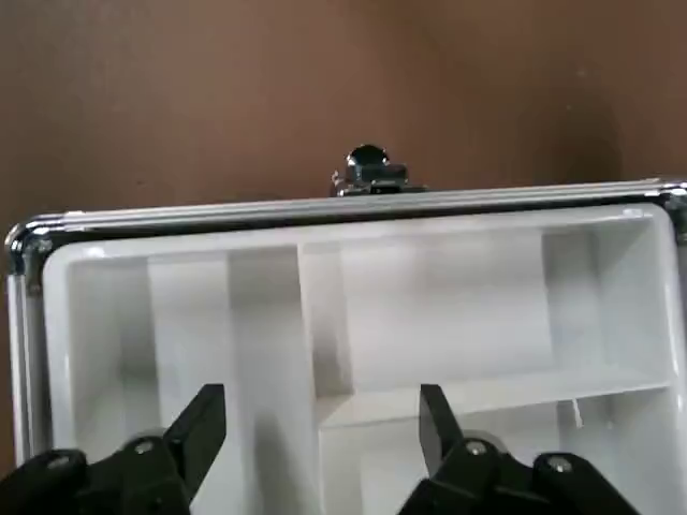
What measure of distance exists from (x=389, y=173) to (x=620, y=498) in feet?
0.370

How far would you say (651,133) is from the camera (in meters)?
0.290

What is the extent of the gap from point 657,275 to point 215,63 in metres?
0.261

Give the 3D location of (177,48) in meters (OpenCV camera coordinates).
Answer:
(-0.104, -0.134, 0.257)

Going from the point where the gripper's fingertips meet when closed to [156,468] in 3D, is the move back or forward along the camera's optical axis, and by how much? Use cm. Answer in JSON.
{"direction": "back", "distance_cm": 6.3}

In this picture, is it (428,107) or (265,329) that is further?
(428,107)

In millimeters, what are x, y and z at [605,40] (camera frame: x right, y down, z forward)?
(183, -157, 289)

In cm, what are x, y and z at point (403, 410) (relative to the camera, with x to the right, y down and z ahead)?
(2.3, 5.8, 16.5)

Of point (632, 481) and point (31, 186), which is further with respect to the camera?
point (31, 186)

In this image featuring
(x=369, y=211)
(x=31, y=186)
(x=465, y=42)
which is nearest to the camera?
(x=369, y=211)

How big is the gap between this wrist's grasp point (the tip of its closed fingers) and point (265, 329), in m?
0.038

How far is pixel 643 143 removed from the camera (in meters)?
0.289

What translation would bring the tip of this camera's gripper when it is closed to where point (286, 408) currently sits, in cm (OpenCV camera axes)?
(-1.6, 1.0, 1.8)

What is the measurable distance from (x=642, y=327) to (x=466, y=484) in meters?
0.128

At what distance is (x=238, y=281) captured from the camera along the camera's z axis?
17.4 centimetres

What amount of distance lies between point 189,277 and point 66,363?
0.053 m

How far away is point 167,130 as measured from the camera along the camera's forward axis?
0.255 metres

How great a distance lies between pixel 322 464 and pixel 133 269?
0.368ft

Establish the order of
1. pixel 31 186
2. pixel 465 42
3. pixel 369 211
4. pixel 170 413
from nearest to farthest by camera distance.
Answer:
pixel 369 211, pixel 170 413, pixel 31 186, pixel 465 42

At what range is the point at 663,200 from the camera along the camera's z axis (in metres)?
0.158

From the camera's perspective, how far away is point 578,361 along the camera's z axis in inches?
7.23

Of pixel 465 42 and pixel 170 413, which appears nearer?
pixel 170 413

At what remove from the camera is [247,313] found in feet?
0.571

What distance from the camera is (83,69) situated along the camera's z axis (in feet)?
0.824

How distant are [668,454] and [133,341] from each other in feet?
0.716

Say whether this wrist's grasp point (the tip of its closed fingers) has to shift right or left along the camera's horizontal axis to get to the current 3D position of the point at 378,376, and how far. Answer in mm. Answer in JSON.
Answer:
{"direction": "right", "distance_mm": 22}

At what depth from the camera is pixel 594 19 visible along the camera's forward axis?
28.9 cm
